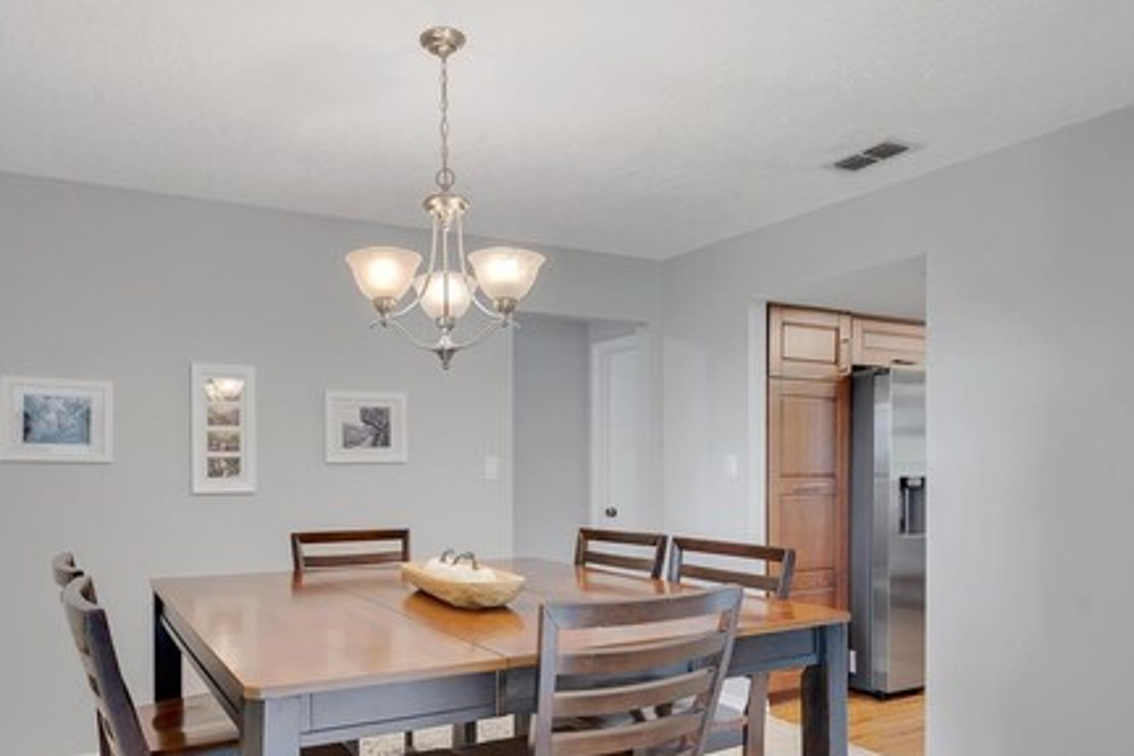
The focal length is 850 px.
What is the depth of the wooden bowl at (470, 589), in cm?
194.9
